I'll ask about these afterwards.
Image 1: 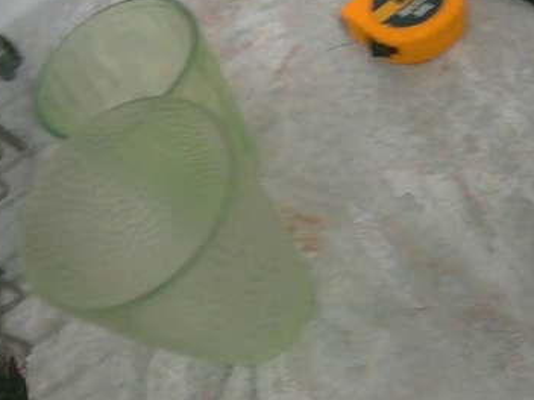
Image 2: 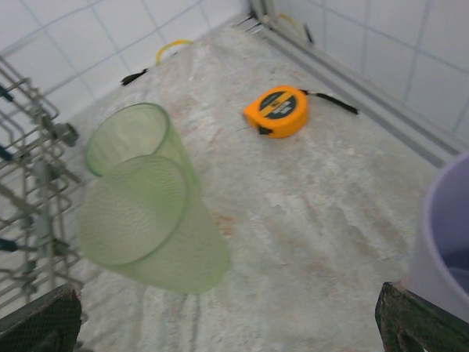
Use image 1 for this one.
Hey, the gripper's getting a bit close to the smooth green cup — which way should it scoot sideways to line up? left
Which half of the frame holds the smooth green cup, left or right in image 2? left
